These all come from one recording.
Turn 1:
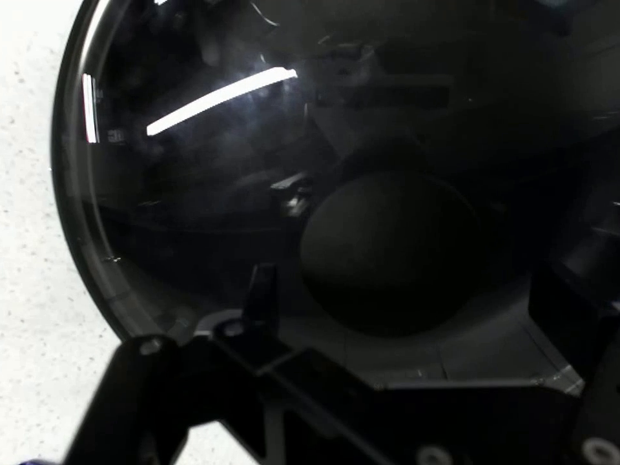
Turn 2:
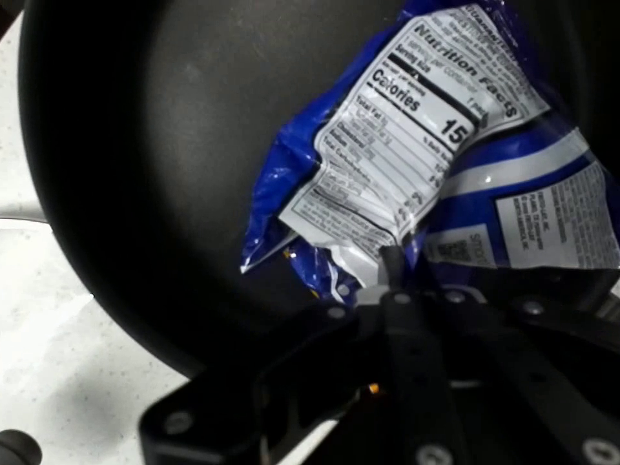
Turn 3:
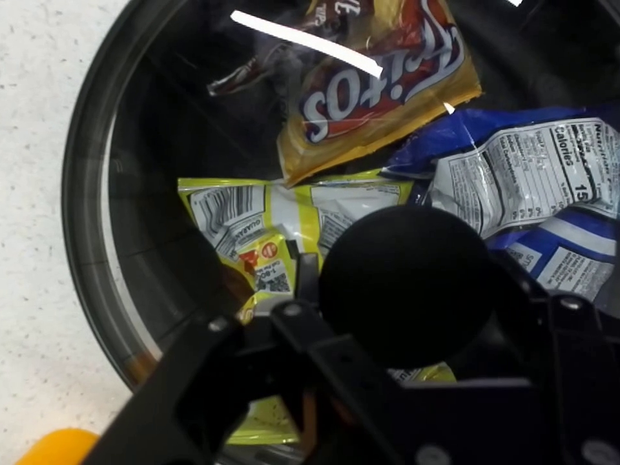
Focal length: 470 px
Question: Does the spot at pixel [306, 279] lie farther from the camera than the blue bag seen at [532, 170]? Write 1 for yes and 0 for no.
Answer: 0

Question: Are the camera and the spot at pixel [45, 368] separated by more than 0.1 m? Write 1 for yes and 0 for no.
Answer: 1

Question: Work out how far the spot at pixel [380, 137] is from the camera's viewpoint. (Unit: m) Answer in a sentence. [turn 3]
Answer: Relative to the camera, the spot at pixel [380, 137] sits at a depth of 0.253 m.

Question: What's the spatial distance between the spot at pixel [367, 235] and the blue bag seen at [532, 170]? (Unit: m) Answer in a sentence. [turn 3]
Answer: Going straight from the spot at pixel [367, 235] to the blue bag seen at [532, 170] covers 0.123 m.

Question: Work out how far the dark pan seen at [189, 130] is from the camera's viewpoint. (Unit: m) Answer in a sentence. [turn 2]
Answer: From the lens, the dark pan seen at [189, 130] is about 0.260 m away.

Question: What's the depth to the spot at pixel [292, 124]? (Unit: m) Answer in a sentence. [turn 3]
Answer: From the lens, the spot at pixel [292, 124] is about 0.257 m away.

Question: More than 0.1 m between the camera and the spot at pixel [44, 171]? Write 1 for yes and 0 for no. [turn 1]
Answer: 1

